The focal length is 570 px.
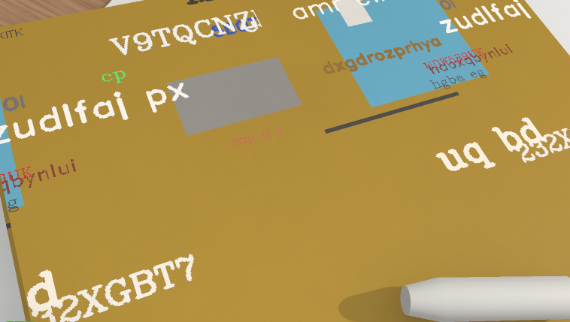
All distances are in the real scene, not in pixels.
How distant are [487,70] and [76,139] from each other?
10.6cm

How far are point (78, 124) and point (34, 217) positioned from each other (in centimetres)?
2.3

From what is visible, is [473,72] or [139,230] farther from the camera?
[473,72]

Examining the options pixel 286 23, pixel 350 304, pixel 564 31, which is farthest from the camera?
pixel 564 31

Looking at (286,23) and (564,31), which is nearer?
(286,23)

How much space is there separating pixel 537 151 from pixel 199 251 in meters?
0.086

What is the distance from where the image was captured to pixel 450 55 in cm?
15.3

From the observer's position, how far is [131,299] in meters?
0.109

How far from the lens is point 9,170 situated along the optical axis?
0.119 m

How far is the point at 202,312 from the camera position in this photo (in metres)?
0.110

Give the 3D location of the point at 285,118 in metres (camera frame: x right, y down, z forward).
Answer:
(0.000, -0.010, 0.135)

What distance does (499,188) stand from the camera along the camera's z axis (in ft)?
0.439

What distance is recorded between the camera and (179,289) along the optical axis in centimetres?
11.1

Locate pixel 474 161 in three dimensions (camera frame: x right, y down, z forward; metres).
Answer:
(0.046, 0.000, 0.137)

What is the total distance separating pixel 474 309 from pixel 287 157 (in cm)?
5.0

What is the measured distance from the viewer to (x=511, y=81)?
15.2 centimetres

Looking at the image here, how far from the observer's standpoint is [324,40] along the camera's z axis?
0.491 feet

